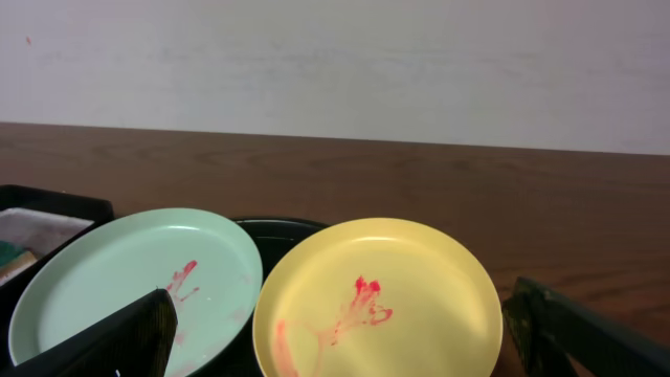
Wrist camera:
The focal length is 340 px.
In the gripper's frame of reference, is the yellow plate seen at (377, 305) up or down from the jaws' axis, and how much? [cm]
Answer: 13.4 down
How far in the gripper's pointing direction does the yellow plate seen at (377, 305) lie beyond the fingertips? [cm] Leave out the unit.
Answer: 14.4
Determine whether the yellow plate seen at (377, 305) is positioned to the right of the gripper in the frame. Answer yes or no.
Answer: yes
